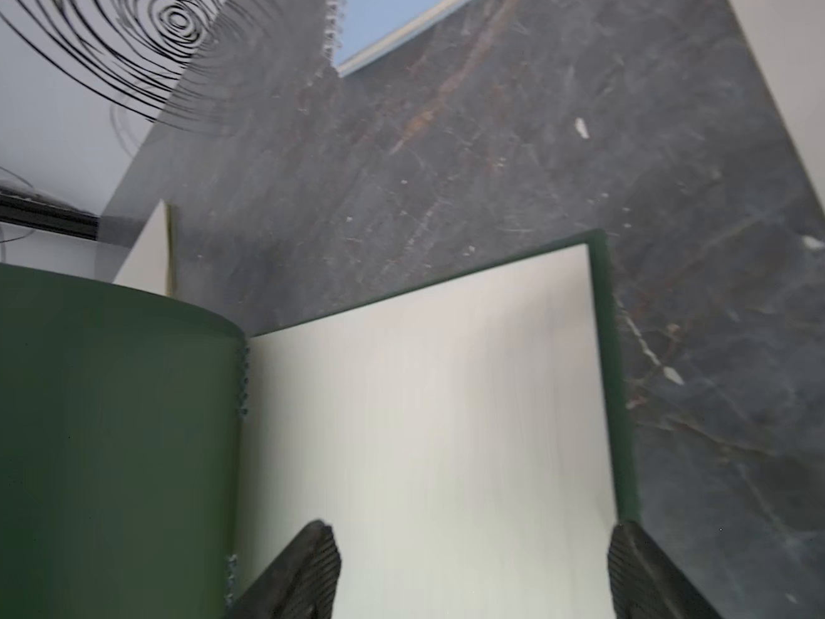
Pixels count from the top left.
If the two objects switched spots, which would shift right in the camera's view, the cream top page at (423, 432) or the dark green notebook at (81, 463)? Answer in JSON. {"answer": "the dark green notebook"}
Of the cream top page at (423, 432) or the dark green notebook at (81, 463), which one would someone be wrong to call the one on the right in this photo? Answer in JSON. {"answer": "the dark green notebook"}
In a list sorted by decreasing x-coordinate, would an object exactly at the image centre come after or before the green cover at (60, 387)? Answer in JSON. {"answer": "before"}
